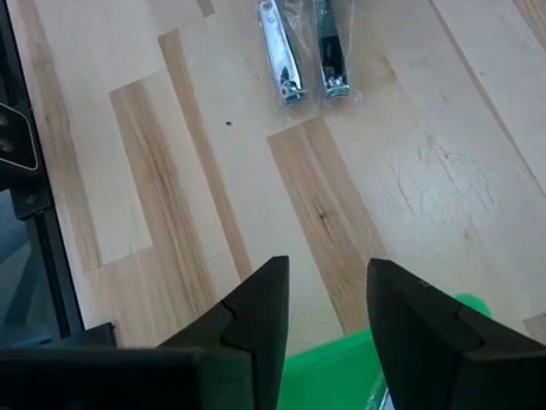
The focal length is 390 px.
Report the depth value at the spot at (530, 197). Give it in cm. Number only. 20.8
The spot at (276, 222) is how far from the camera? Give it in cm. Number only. 22.8
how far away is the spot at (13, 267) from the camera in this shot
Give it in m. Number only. 0.999
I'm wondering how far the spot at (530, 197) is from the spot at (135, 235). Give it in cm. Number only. 23.2
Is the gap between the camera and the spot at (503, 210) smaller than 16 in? Yep
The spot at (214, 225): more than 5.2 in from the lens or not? Yep
